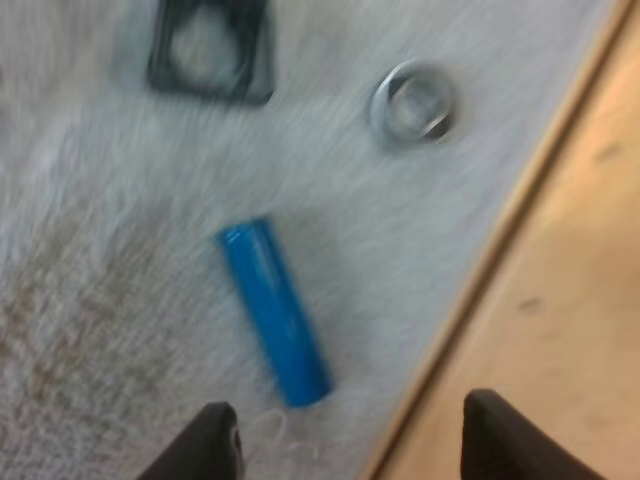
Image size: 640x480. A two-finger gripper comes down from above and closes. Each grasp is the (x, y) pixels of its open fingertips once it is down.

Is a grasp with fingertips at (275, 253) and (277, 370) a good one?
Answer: No

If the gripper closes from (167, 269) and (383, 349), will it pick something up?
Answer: No

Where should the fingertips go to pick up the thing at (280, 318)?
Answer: [[221, 335], [329, 289]]

